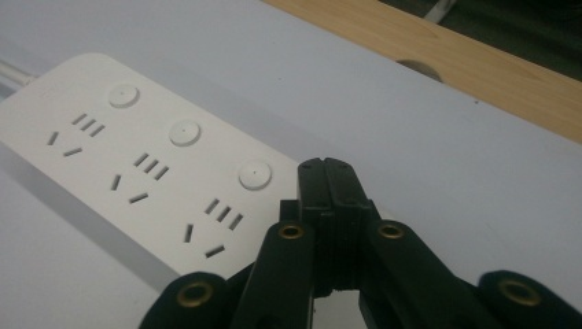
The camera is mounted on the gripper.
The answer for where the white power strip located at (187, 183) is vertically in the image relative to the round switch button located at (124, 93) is down.
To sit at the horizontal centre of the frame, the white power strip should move right.
